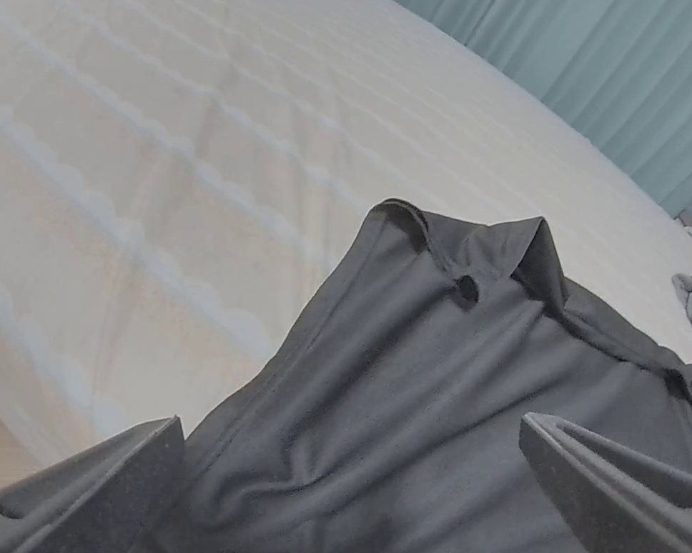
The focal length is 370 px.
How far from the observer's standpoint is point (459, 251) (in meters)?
0.294

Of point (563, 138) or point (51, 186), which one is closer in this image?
point (51, 186)

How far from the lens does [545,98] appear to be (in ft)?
4.486

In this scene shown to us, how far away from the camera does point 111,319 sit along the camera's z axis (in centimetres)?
16.1

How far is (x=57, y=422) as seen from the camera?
0.130 metres

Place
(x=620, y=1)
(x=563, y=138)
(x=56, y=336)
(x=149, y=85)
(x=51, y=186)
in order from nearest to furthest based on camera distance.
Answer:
1. (x=56, y=336)
2. (x=51, y=186)
3. (x=149, y=85)
4. (x=563, y=138)
5. (x=620, y=1)

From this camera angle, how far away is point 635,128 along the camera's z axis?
1264 millimetres

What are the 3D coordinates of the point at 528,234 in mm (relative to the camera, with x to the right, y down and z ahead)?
(145, -32, 273)

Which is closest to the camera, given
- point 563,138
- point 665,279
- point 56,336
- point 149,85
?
point 56,336

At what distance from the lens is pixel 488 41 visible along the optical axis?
1.321m

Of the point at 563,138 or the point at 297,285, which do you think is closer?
the point at 297,285

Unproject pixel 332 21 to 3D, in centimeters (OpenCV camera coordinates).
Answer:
(-2.7, -48.8, 61.3)

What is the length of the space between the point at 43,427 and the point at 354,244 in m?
0.207

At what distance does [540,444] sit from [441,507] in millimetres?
115

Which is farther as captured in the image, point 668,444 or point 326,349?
point 668,444

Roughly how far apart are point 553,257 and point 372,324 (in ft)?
0.578

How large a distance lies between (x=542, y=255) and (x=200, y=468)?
0.285 m

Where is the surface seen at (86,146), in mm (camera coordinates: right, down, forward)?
(-171, -82, 203)

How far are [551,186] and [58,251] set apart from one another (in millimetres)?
631

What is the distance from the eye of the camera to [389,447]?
17.1 cm

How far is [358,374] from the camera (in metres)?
0.194

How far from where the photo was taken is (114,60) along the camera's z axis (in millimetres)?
264

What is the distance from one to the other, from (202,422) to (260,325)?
0.197 ft
